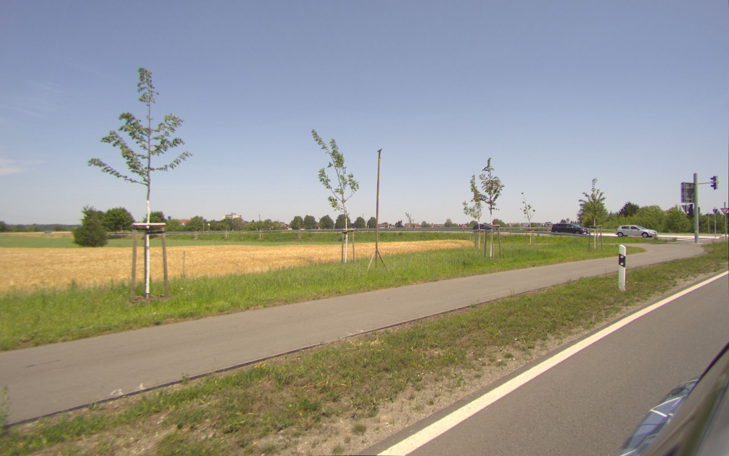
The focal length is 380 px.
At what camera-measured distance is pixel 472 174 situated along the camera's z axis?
29570 mm

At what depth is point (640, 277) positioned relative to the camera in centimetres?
1039

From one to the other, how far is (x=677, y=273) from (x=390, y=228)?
59949 millimetres

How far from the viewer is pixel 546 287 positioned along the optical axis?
31.9 feet

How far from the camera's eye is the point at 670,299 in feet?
24.5

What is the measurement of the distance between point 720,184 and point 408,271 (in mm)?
41505

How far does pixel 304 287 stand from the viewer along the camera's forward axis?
1031cm

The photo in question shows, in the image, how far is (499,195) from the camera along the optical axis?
60.0 feet

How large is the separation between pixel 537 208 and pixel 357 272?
97.9 feet

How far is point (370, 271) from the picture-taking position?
44.6 feet

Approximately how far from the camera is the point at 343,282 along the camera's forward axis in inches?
446

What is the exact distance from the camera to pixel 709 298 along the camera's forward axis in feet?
24.9

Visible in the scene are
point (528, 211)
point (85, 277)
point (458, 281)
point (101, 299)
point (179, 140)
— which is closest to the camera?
point (101, 299)

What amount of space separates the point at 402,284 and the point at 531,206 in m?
30.5

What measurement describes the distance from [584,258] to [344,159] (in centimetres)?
1322

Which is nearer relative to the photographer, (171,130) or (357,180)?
(171,130)

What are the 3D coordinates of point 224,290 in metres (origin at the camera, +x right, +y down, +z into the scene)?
(-3.45, 1.64, 9.67)

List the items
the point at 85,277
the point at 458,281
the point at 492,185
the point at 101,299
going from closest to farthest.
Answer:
the point at 101,299
the point at 458,281
the point at 85,277
the point at 492,185

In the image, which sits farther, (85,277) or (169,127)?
(85,277)

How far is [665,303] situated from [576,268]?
8.19 m

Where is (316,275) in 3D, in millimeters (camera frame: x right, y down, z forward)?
(-1393, 1614, 12158)

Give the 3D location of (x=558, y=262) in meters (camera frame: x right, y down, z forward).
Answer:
(9.29, 1.73, 17.62)

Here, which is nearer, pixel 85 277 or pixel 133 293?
pixel 133 293
